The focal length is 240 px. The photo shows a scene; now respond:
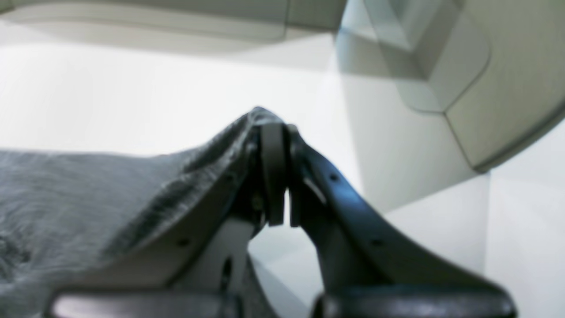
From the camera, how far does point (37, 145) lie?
25.6 centimetres

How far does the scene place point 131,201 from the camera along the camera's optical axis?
8.59 inches

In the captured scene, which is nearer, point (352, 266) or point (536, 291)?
point (352, 266)

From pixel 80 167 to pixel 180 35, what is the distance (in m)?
0.279

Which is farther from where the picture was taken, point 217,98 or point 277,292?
point 217,98

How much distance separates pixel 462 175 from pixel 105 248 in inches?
15.53

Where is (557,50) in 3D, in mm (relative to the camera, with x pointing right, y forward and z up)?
(264, 227, 105)

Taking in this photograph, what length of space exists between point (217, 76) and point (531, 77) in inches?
14.78

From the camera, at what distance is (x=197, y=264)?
5.3cm

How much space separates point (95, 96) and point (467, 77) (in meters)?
0.494

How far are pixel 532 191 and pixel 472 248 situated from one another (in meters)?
0.143

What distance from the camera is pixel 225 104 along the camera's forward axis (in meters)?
0.327

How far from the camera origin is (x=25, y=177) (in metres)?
0.220

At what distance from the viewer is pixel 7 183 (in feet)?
0.707

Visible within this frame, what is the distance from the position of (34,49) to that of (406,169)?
0.546 m

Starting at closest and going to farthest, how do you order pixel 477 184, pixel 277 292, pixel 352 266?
pixel 352 266 → pixel 277 292 → pixel 477 184

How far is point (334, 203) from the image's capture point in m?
0.071

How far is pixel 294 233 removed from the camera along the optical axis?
237 millimetres

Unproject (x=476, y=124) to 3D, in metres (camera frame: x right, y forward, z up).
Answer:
(0.251, 0.311, 0.045)

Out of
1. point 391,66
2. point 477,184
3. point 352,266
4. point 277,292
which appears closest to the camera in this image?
point 352,266

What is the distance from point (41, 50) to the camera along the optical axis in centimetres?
34.5

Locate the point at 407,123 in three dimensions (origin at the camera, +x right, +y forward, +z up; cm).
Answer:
(18.0, 35.0, 5.3)

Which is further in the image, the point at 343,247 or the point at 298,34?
the point at 298,34
